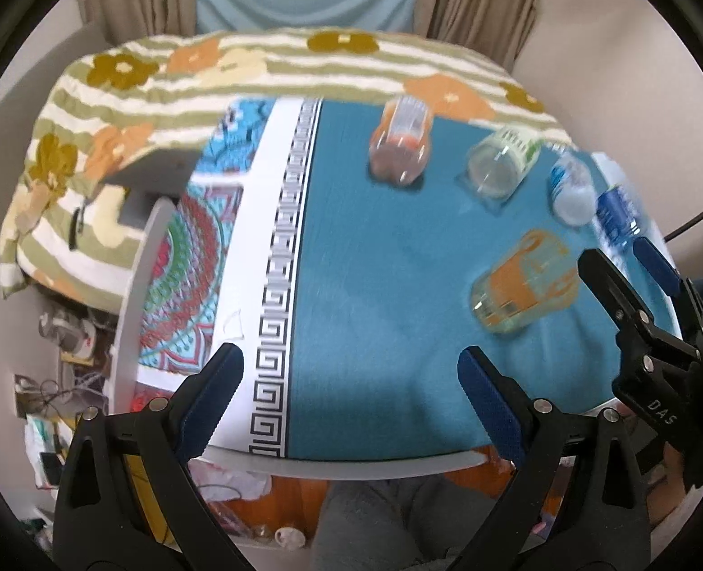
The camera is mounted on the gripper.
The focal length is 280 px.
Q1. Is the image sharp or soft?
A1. Soft and slightly blurry

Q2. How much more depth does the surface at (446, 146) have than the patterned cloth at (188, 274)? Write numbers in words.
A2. ninety-one millimetres

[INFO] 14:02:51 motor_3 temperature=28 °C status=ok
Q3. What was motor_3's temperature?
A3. The temperature of motor_3 was 28 °C.

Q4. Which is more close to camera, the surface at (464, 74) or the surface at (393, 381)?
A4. the surface at (393, 381)

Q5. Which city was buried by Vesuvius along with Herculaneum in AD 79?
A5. Pompeii was buried along with Herculaneum.

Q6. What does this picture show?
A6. A gripper with dark blue pads is held over a table with a blue and patterned covering and several bottles and containers, beside a bed with a striped floral cover.

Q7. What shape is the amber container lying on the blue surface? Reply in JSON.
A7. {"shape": "cylinder"}

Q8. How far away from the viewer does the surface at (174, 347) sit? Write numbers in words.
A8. one hundred eighty-five millimetres

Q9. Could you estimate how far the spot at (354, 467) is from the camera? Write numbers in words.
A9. one hundred sixty millimetres

